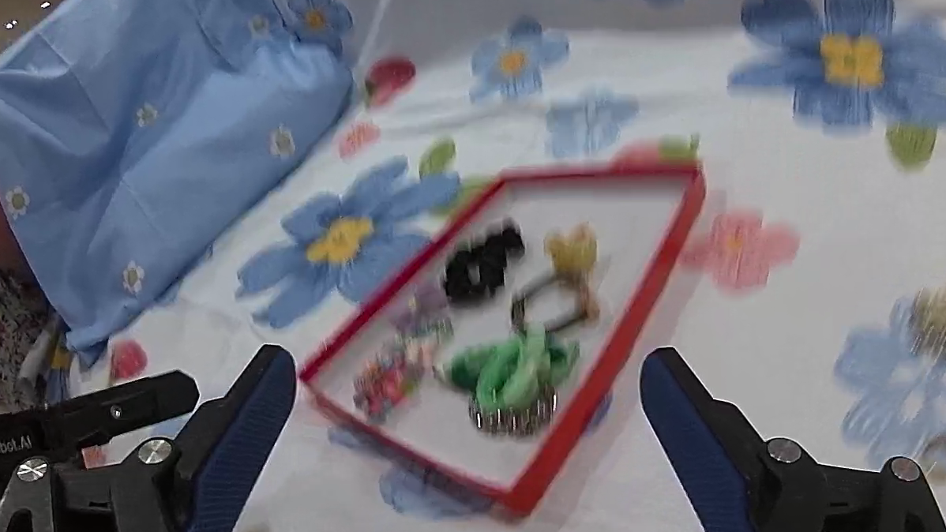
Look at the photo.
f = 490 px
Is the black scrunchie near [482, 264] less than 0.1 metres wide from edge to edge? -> yes
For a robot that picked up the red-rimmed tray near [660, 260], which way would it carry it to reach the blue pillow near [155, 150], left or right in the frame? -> left
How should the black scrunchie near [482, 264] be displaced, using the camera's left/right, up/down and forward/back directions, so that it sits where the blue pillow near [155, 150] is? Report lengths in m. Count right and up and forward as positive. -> [-0.526, 0.149, 0.296]
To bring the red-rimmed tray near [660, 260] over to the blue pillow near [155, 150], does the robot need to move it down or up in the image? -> up
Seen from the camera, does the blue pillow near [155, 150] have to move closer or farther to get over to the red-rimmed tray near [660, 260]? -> closer
